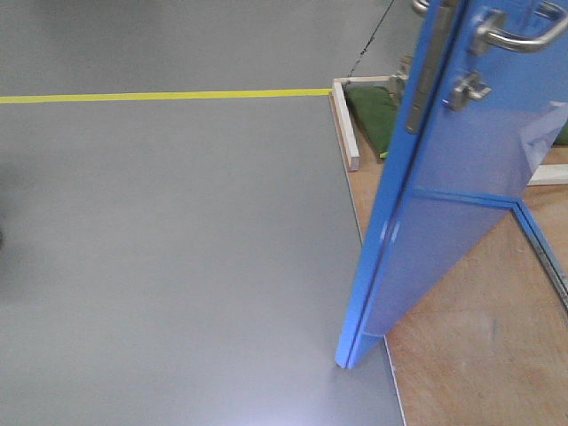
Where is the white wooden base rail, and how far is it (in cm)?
(545, 174), 170.6 cm
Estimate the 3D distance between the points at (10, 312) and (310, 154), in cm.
123.3
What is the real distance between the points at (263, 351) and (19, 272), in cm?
89.4
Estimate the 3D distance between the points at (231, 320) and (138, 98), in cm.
130.6
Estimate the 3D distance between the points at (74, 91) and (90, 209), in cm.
83.3
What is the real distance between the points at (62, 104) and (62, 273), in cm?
105.5
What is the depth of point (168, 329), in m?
1.38
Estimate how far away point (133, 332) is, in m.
1.38
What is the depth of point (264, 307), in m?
1.41
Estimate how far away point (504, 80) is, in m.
0.76
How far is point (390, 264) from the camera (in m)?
0.95
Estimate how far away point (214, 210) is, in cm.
167.8
